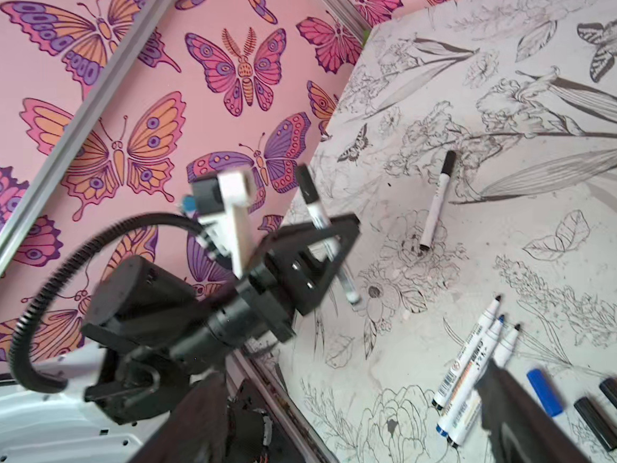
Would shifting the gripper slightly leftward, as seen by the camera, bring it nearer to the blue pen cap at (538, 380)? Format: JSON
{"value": "no"}
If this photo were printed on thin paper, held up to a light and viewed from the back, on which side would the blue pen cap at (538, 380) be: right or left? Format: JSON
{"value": "left"}
